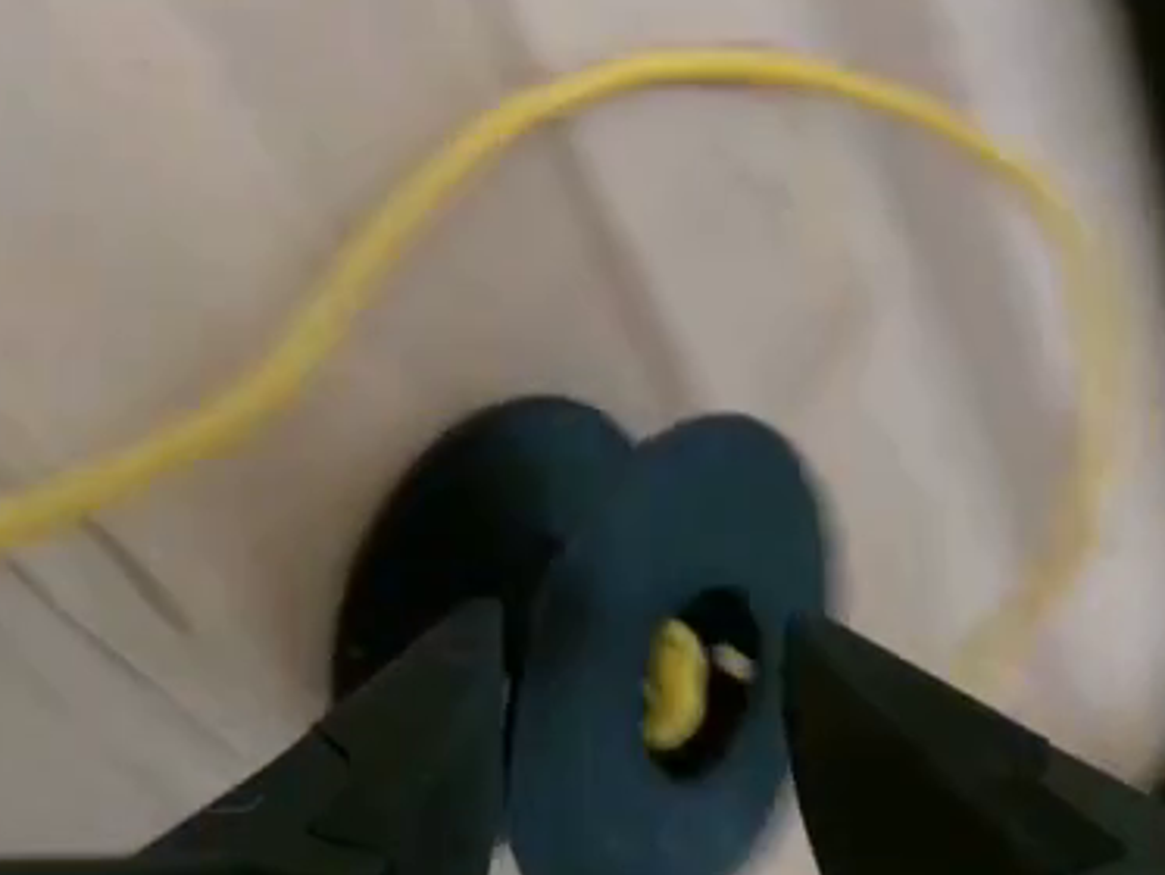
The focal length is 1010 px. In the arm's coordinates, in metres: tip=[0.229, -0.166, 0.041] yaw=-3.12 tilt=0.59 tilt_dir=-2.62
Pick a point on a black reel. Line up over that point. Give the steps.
Black reel: at (623, 539)
Going straight down, the gripper lands at: (570, 616)
Error right in the image: about 0.009 m
Error up in the image: about 0.009 m
Image right, in the arm's axes = (cos(yaw), sin(yaw)) = (cos(-3.12), sin(-3.12)) = (-1.000, -0.022)
Image up, in the arm's axes = (-sin(yaw), cos(yaw)) = (0.022, -1.000)
Move = error right * image right + error up * image up = 0.009 * (-1.000, -0.022) + 0.009 * (0.022, -1.000) = (-0.009, -0.009) m
New position = tip + move = (0.229, -0.166) + (-0.009, -0.009) = (0.220, -0.175) m
Distance to move = sqrt((-0.009)^2 + (-0.009)^2) = 0.013 m
Lined up already (within 0.02 m)? 0.013 < 0.02, so yes
